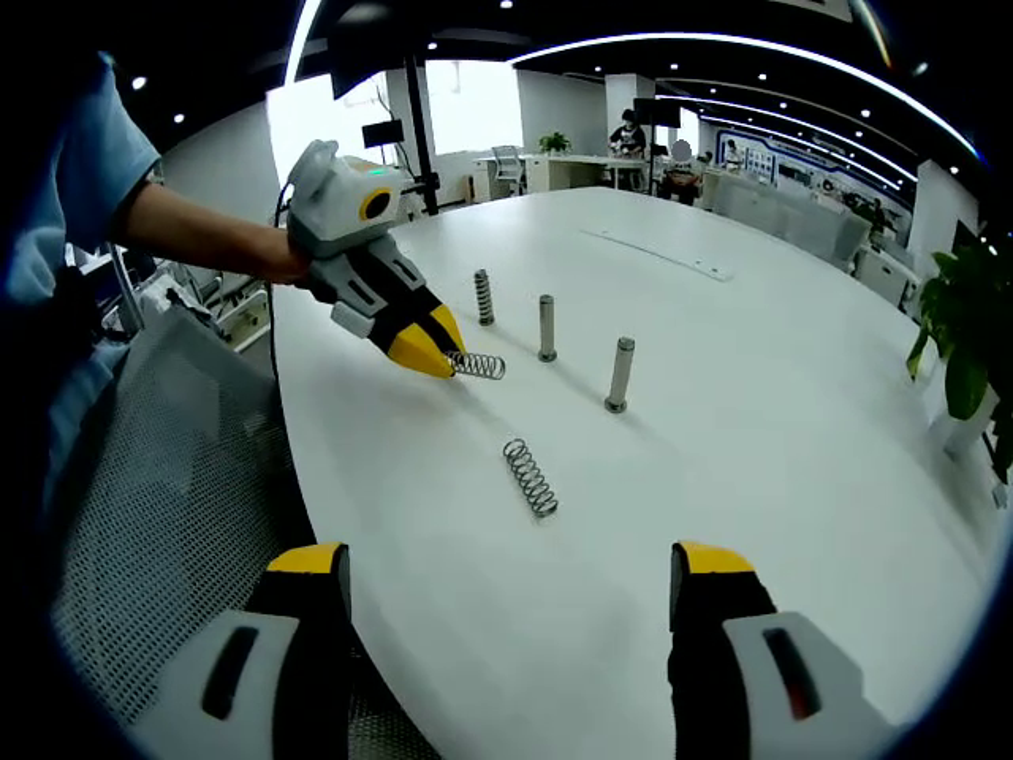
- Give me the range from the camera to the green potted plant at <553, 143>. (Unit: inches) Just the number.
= 132.6
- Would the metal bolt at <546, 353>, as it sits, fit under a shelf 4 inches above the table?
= Yes
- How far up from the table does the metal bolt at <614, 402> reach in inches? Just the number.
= 2.3
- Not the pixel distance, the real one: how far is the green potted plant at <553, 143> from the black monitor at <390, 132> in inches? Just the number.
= 81.2
